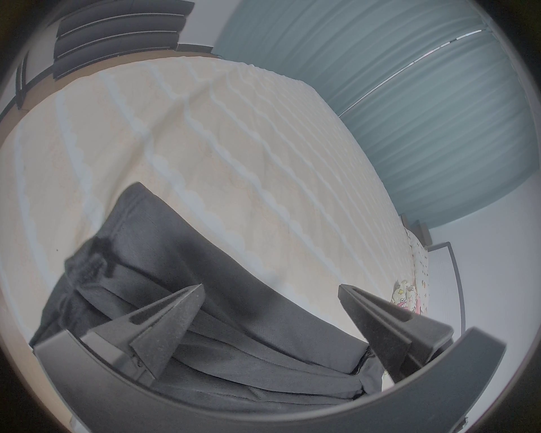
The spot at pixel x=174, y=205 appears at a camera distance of 11.6 cm.
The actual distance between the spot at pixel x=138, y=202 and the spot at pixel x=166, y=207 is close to 2.5 cm.
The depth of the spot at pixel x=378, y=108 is 89.2 cm.
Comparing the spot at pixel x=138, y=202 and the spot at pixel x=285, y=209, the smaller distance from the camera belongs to the spot at pixel x=138, y=202.
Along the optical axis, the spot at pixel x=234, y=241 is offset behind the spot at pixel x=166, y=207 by 3.1 cm.
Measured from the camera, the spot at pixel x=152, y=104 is 12.2 cm away.
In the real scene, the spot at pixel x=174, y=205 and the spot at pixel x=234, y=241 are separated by 6.5 cm, point to point.
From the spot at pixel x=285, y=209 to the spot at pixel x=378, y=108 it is 147.2 cm.
